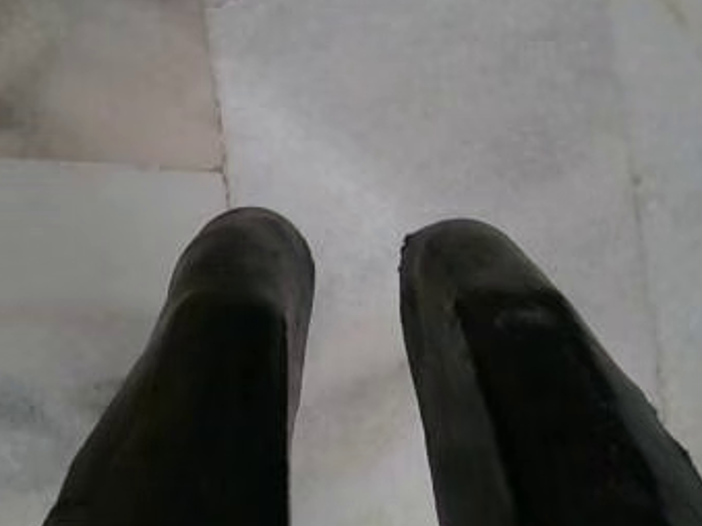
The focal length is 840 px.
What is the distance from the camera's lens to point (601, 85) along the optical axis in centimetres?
66.8

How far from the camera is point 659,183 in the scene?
67.5 cm

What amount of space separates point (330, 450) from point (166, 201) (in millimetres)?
233

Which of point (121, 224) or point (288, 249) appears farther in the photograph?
point (121, 224)

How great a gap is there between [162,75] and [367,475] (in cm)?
35.4

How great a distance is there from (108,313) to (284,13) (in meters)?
0.275

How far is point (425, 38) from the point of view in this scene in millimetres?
660

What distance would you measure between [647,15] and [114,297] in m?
0.481

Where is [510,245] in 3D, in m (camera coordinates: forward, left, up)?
(0.091, -0.017, 0.002)

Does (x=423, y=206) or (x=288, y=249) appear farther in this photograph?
(x=423, y=206)

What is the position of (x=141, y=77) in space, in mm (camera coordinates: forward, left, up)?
(649, 167, 147)

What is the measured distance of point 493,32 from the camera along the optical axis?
0.662 m

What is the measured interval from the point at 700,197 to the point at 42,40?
0.542 metres

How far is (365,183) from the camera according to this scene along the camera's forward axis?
663 mm

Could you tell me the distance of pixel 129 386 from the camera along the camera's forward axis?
0.253 feet

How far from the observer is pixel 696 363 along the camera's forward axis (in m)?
0.683

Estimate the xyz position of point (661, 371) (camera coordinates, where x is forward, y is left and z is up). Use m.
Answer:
(0.682, -0.247, -0.086)

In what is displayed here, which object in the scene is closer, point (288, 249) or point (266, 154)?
point (288, 249)

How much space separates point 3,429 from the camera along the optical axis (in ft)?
2.124

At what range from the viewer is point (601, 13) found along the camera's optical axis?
2.183ft

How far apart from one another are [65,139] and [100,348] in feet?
0.547
